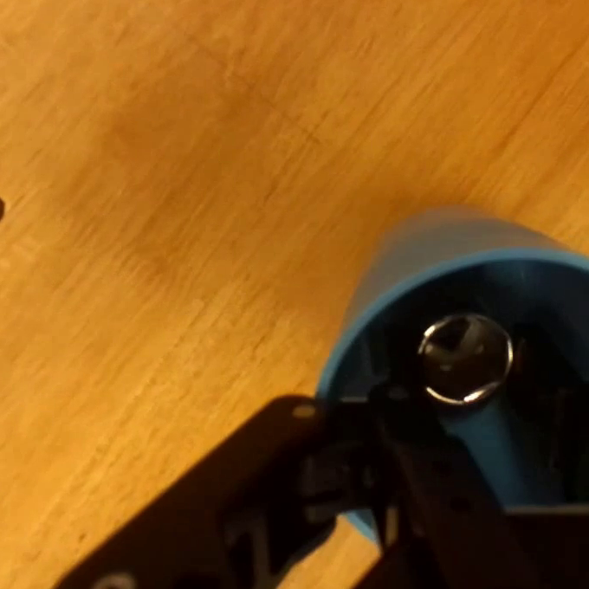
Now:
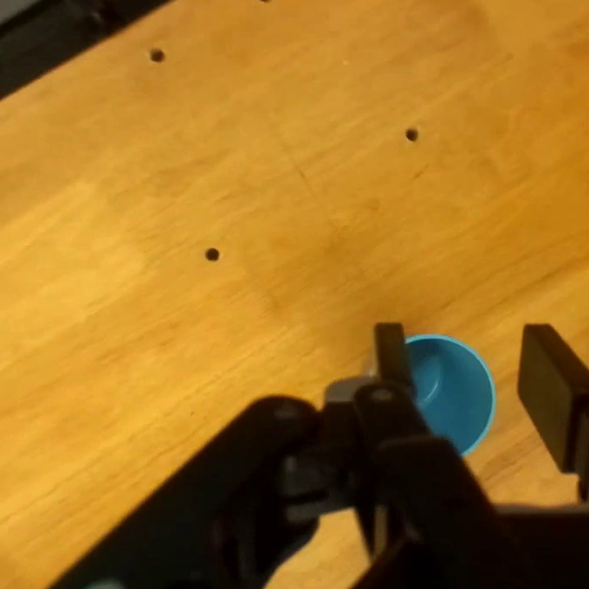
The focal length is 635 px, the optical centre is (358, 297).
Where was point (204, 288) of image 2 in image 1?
[1, 285]
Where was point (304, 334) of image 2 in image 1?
[243, 304]
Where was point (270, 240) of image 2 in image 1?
[96, 134]
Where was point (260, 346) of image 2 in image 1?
[164, 361]
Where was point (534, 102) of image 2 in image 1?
out of view
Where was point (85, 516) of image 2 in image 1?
out of view
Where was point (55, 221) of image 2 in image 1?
out of view
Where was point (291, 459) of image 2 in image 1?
on the gripper
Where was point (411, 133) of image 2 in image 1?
out of view
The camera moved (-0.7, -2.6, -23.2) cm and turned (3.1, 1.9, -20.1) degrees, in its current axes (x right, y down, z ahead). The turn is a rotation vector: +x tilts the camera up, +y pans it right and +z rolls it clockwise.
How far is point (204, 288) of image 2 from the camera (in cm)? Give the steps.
In image 1: (1, 285)
Lens distortion: small
With the camera's turn undone = (1, 285) rotated by (-3.1, -1.9, 20.1) degrees = (-5, 191)
Disparity in x = -5 - 204 = -209 px
Pixels from centre = -5 - 358 = -363 px
Depth = (focal length * move right - pixels from centre * move ahead) / disparity = (635 * (-0.7) - (-363) * (-23.2)) / (-209) = (-444.5 - 8421.6) / (-209) = -8866.1 / (-209) = 42.4 cm
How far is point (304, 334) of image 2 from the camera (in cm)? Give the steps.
In image 1: (243, 304)
Lens distortion: small
With the camera's turn undone = (243, 304) rotated by (-3.1, -1.9, 20.1) degrees = (220, 294)
Disparity in x = 220 - 304 = -84 px
Pixels from centre = 220 - 358 = -138 px
Depth = (focal length * move right - pixels from centre * move ahead) / disparity = (635 * (-0.7) - (-138) * (-23.2)) / (-84) = (-444.5 - 3201.6) / (-84) = -3646.1 / (-84) = 43.4 cm
